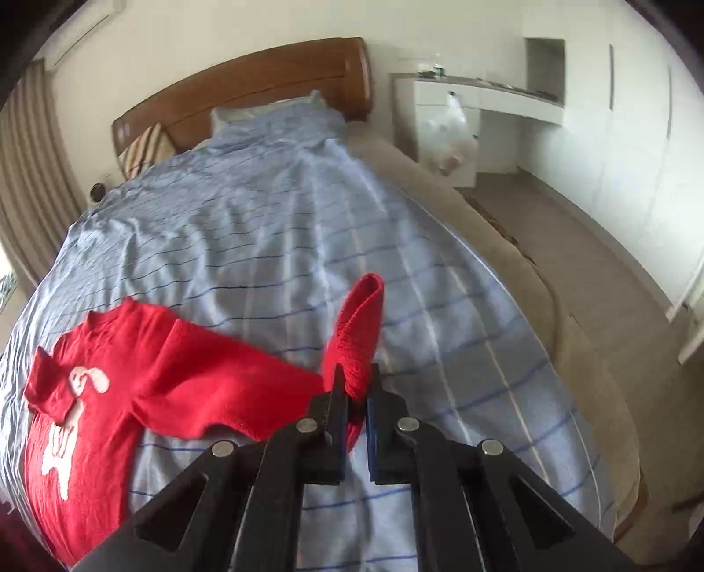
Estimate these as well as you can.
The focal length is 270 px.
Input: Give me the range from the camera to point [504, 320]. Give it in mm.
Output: 230 millimeters
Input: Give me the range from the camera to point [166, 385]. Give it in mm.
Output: 223 millimeters
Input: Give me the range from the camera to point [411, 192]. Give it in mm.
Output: 562 millimeters
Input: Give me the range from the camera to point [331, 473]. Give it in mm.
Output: 62 millimeters
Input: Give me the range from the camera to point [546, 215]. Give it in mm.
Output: 1451 millimeters
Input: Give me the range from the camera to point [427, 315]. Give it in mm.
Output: 253 millimeters
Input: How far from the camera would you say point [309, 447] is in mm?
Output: 70 millimeters
